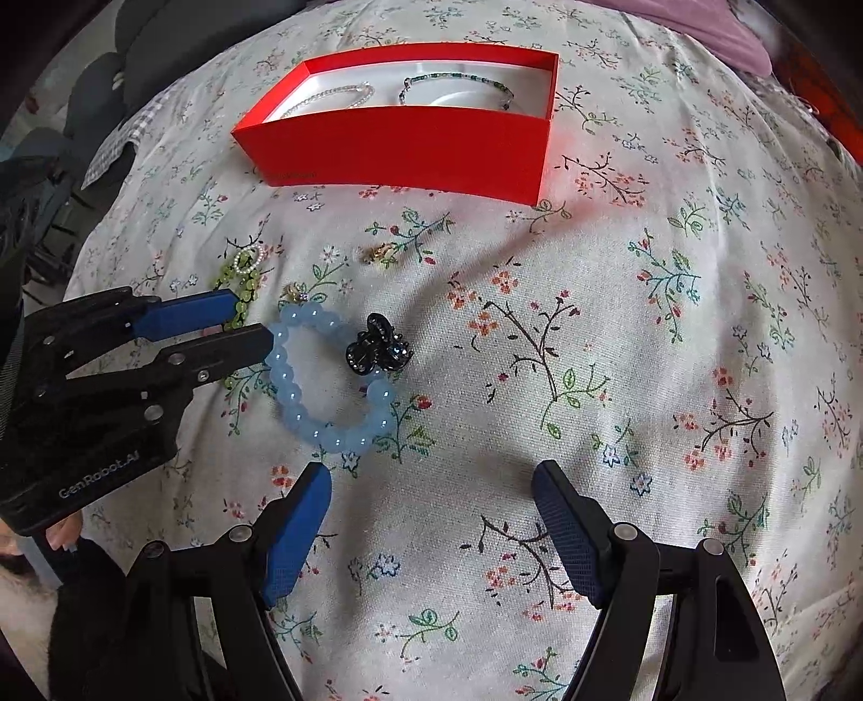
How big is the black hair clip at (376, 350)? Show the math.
Actual size ≈ 2.3 cm
Opposite edges: (355, 372), (395, 332)
Apparent size = sqrt((395 - 355)^2 + (372 - 332)^2) = 57 px
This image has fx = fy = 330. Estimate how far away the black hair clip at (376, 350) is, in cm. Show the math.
Distance = focal length * actual size / apparent size = 330 * 2.3 / 57 = 13.3 cm
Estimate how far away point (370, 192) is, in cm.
16.5
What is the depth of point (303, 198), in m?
0.169
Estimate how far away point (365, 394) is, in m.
0.141
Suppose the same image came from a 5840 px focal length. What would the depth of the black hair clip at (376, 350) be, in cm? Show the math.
Distance = focal length * actual size / apparent size = 5840 * 2.3 / 57 = 235.6 cm
